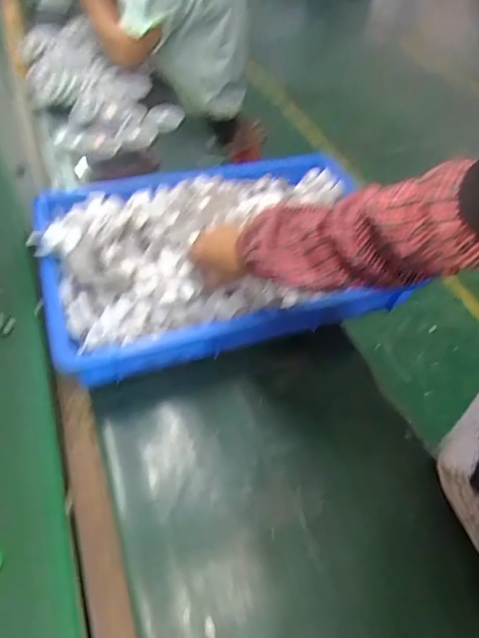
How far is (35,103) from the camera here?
3.313ft

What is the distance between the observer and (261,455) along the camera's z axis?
55.8 cm

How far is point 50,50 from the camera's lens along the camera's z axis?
2.846 feet

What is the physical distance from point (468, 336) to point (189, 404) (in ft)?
4.304

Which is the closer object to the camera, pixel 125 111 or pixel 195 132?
pixel 125 111

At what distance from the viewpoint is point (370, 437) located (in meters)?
0.582

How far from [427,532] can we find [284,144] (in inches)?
57.19

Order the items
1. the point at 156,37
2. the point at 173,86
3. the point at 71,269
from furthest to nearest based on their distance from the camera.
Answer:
the point at 173,86, the point at 156,37, the point at 71,269

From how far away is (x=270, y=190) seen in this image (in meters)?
0.753

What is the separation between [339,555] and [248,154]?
49.64 inches

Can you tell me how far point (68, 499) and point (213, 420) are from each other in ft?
0.641

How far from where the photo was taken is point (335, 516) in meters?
0.529

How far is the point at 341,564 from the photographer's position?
500 millimetres

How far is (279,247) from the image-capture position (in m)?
0.508

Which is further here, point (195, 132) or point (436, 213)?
point (195, 132)

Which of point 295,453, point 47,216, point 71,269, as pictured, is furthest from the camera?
point 47,216

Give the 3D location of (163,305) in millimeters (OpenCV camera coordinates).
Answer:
(-106, -19, 619)

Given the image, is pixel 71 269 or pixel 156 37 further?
pixel 156 37

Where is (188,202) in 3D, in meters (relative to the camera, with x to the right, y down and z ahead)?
(-0.077, -0.176, 0.670)

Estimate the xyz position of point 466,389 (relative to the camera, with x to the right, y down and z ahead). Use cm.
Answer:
(79.2, 24.7, 154.7)

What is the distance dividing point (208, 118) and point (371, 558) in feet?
3.405

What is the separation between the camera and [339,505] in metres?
0.537

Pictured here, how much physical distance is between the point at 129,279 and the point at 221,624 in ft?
1.466
